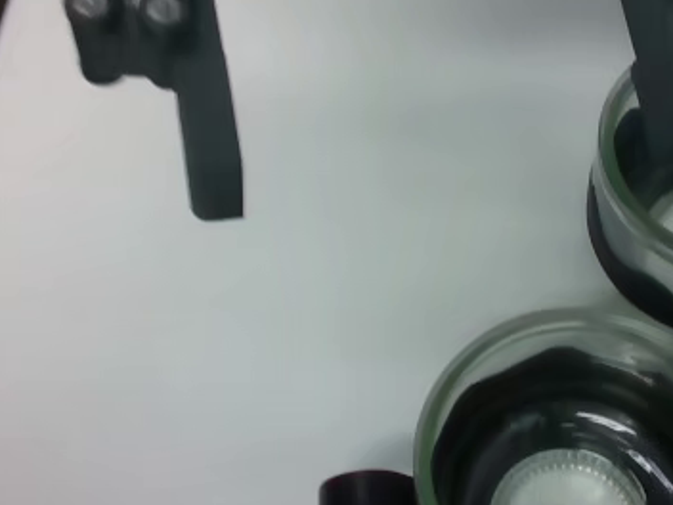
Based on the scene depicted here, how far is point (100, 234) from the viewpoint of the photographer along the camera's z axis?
1.122 ft

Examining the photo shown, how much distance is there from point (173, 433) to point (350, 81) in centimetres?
12.4

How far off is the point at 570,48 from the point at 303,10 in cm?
8.7

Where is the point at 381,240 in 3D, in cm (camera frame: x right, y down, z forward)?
(1.3, -0.4, 33.3)

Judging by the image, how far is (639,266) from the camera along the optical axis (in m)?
0.29

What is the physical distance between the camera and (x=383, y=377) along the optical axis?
311 millimetres

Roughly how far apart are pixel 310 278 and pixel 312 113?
5.8 cm

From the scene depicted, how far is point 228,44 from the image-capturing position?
37.4 cm

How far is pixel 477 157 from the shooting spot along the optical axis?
1.128 ft

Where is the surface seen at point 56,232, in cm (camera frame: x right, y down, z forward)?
(-8.1, -0.6, 34.4)

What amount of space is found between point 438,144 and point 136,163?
0.09 m

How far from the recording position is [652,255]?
0.28 meters

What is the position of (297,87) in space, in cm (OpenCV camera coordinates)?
(-1.2, -5.1, 36.3)

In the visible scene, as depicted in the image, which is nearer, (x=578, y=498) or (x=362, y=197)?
(x=578, y=498)

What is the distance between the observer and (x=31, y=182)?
0.35 m

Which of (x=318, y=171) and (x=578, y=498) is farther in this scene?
(x=318, y=171)

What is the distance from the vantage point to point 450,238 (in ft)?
1.08

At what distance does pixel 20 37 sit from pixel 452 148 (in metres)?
0.14

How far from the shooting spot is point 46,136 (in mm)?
361
